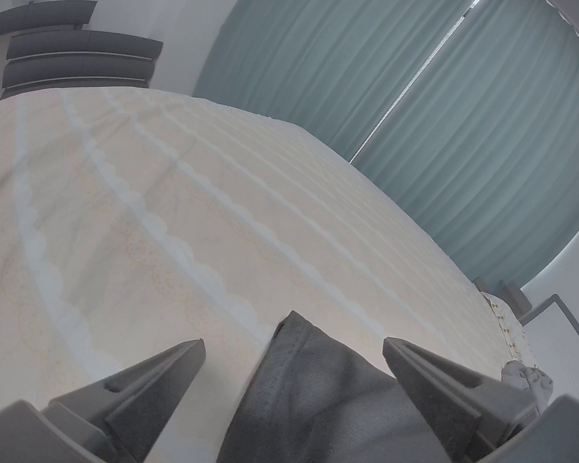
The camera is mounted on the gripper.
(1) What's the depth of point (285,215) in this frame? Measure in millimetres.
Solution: Approximately 225 mm.
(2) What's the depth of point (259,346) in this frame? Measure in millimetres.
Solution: Approximately 103 mm.
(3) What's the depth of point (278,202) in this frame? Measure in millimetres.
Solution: Approximately 238 mm.
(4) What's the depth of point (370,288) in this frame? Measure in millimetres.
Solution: Approximately 213 mm.
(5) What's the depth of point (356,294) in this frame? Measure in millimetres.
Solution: Approximately 189 mm.
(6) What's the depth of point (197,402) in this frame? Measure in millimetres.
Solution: Approximately 66 mm.
